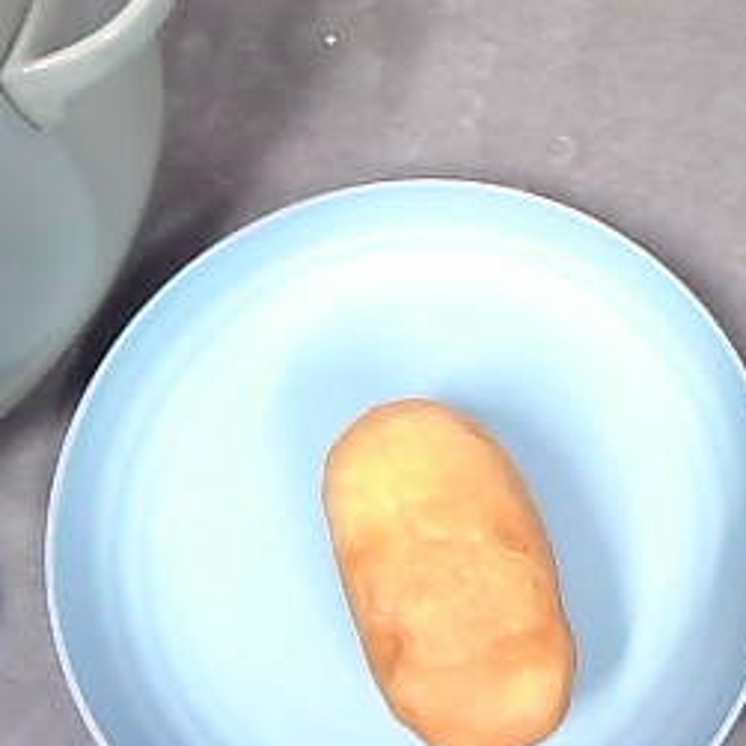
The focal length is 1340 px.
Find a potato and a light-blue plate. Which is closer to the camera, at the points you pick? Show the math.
Potato: at (444, 557), depth ≈ 32.2 cm
Light-blue plate: at (221, 682), depth ≈ 36.7 cm
Depths: 32.2 < 36.7
Closer to the camera: potato
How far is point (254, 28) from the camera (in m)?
0.458
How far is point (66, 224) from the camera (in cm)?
36.0
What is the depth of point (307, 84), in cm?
44.7
